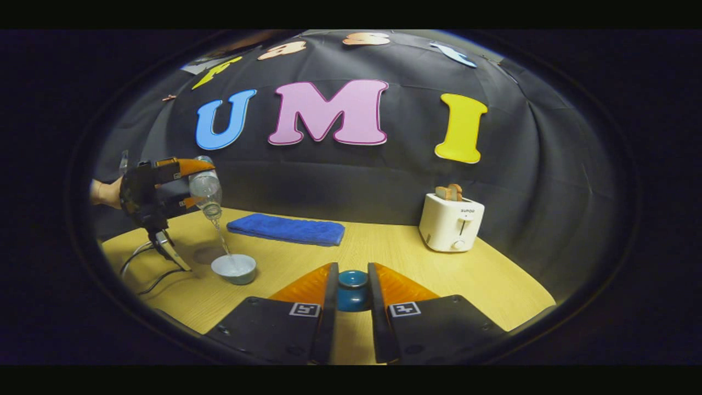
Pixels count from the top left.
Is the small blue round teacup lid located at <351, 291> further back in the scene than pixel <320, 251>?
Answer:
no
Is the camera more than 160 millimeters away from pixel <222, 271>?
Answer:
yes
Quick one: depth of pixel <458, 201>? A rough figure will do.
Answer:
around 423 millimeters
